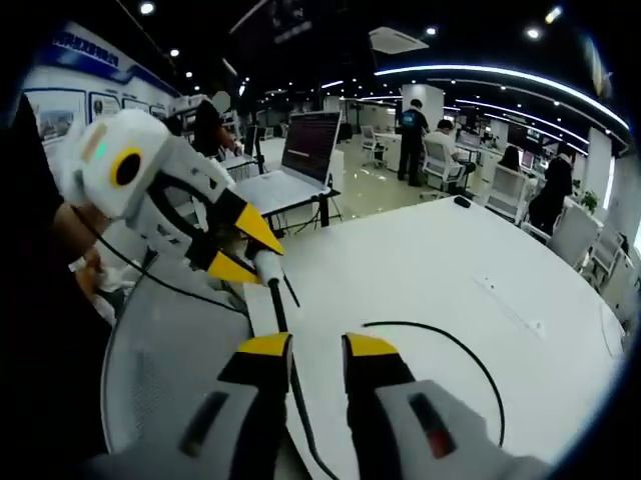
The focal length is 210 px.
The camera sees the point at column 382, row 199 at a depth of 2.85 meters.
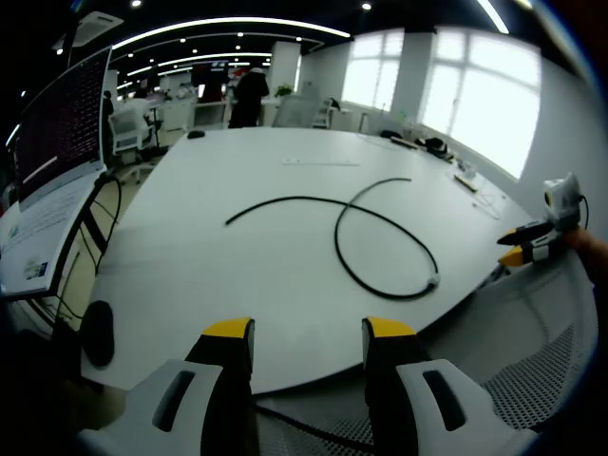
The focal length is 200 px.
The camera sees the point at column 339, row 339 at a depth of 0.22 meters.
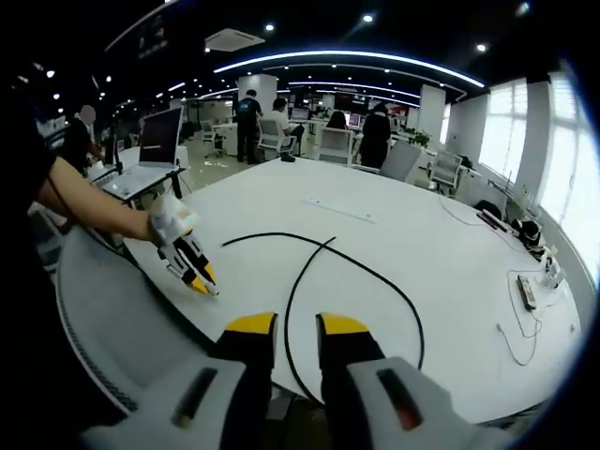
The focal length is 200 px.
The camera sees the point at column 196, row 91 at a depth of 4.64 meters.
